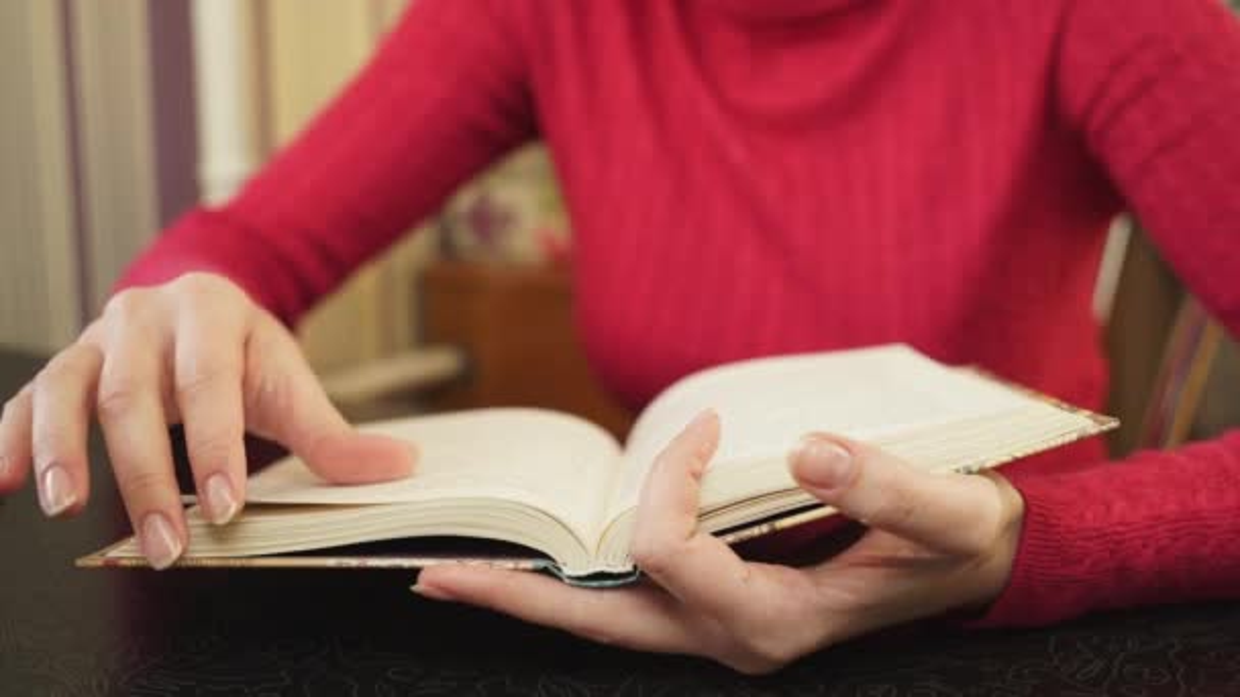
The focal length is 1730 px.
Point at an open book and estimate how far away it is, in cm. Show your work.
Pixel: (602, 475)
Opposite edges: (88, 557), (1108, 418)
Size in the image = √((1108 - 88)² + (557 - 418)²) = 1029 px
True size ≈ 27.0 cm
Depth = focal length · true size / size in the image = 1730 · 27.0 / 1029 = 45.4 cm
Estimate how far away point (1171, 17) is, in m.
0.590
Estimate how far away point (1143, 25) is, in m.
0.593
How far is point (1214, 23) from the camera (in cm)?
58.6
